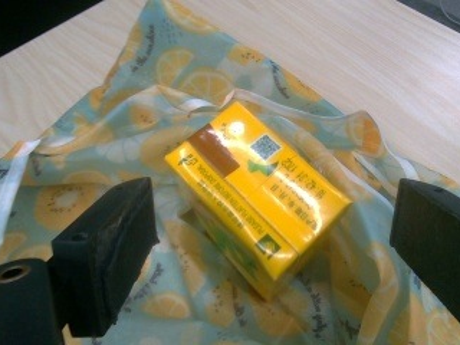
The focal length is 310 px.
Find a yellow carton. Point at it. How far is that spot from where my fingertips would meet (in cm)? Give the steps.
Where the fingertips would meet: at (268, 190), depth ≈ 11.2 cm
Yellow carton: at (256, 191), depth ≈ 11.9 cm
Ahead = object depth - fingertip depth = 11.9 - 11.2 = 0.7 cm
Right of the fingertips ≈ -0.4 cm
Down from the fingertips ≈ 0.1 cm
Total distance = √(ahead² + right² + down²) = √(0.7² + (-0.4)² + 0.1²) = 0.8 cm
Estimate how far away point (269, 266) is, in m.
0.107
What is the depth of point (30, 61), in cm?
30.3
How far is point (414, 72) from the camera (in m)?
0.277
